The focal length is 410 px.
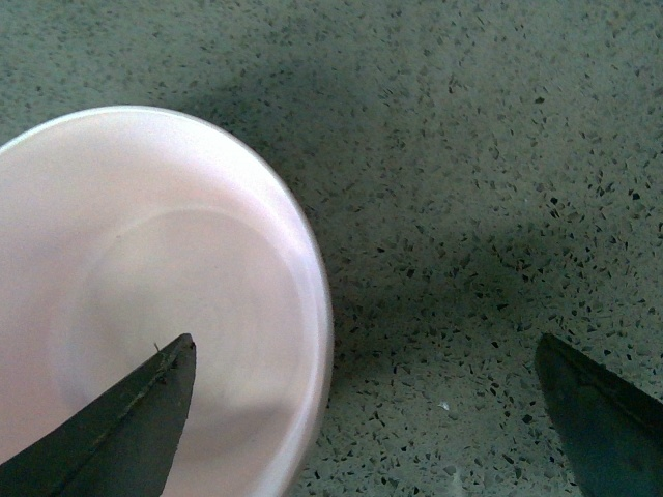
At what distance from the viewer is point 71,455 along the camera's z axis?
6.2 cm

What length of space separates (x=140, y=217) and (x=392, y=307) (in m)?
0.091

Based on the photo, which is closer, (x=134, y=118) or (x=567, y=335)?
(x=134, y=118)

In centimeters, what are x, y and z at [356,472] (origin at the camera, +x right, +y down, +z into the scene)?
(0.7, 6.5, 12.1)

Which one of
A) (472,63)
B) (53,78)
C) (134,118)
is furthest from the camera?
(53,78)

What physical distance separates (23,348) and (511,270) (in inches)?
6.10

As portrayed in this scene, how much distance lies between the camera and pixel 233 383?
0.424 feet

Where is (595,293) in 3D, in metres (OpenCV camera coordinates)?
(0.077, 0.012, 0.120)

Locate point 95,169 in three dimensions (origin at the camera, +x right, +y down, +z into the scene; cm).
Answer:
(-6.8, -2.4, 11.8)

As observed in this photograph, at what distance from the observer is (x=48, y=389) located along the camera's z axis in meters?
0.133

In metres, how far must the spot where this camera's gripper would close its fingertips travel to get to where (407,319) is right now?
0.031

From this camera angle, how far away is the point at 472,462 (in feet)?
0.382

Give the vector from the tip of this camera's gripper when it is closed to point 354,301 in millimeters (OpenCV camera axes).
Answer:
(-1, -7, 30)

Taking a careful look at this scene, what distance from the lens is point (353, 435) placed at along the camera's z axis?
0.403 feet

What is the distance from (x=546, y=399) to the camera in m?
0.103

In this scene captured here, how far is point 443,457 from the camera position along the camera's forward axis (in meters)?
0.118

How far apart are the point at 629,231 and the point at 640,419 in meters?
0.072

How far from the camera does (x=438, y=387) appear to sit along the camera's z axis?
12.2 cm

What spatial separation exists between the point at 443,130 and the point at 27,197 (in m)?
0.127

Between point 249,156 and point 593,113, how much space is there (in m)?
0.112

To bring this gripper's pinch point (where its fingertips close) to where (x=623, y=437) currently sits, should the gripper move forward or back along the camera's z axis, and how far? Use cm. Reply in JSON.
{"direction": "back", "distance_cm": 2.7}

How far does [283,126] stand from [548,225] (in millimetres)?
93

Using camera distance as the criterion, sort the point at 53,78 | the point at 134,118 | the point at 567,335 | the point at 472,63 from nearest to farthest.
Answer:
the point at 134,118, the point at 567,335, the point at 472,63, the point at 53,78

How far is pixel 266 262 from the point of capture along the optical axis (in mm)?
135

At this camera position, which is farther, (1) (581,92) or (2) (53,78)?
(2) (53,78)

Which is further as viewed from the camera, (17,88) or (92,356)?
(17,88)

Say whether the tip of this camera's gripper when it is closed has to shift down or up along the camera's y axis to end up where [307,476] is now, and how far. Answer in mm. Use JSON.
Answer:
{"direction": "down", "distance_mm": 45}
